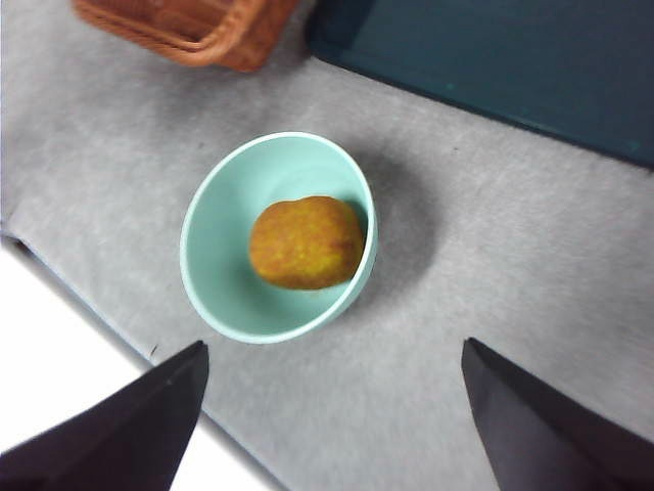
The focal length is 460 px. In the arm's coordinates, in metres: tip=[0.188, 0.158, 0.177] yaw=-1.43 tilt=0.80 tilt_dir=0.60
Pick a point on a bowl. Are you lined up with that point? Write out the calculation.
Bowl: at (220, 297)
Where the gripper would land, going straight down: (448, 381)
Gap right in the picture ≈ -0.125 m
Gap up in the picture ≈ 0.048 m
Picture right, in the arm's axes = (cos(yaw), sin(yaw)) = (cos(-1.43), sin(-1.43)) = (0.140, -0.990)
Picture up, in the arm's axes = (-sin(yaw), cos(yaw)) = (0.990, 0.140)
Move = gap right * picture right + gap up * picture up = -0.125 * (0.140, -0.990) + 0.048 * (0.990, 0.140) = (0.030, 0.130) m
New position = tip + move = (0.188, 0.158) + (0.030, 0.130) = (0.218, 0.288) m
Distance to move = sqrt(0.030^2 + 0.130^2) = 0.133 m
Lined up (within 0.02 m)? 0.133 >= 0.02, so no
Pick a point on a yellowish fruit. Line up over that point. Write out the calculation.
Yellowish fruit: at (305, 244)
Where the gripper would land, going straight down: (448, 381)
Gap right in the picture ≈ -0.064 m
Gap up in the picture ≈ 0.071 m
Picture right, in the arm's axes = (cos(yaw), sin(yaw)) = (cos(-1.43), sin(-1.43)) = (0.140, -0.990)
Picture up, in the arm's axes = (-sin(yaw), cos(yaw)) = (0.990, 0.140)
Move = gap right * picture right + gap up * picture up = -0.064 * (0.140, -0.990) + 0.071 * (0.990, 0.140) = (0.061, 0.073) m
New position = tip + move = (0.188, 0.158) + (0.061, 0.073) = (0.249, 0.231) m
Distance to move = sqrt(0.061^2 + 0.073^2) = 0.095 m
Lined up before the move (within 0.02 m)? 0.095 >= 0.02, so no
